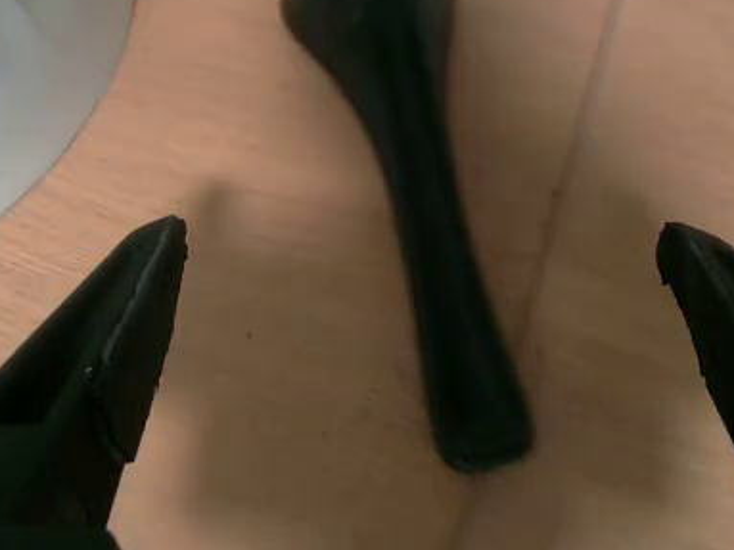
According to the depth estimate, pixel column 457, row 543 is 15cm from the camera.
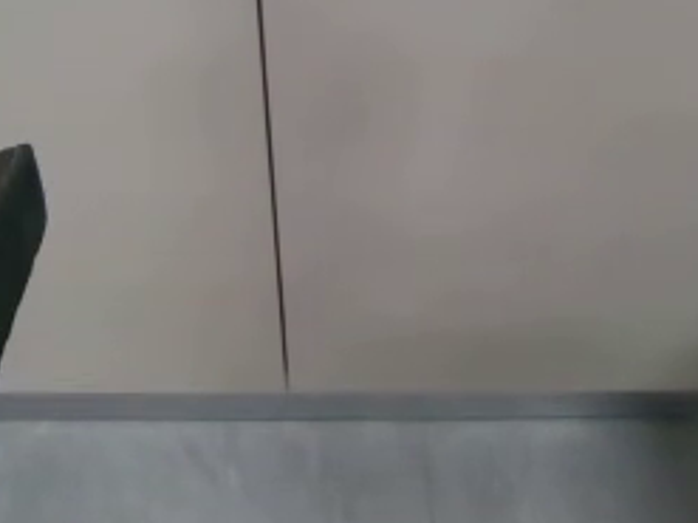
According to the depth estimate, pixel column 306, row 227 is 67cm from the camera.
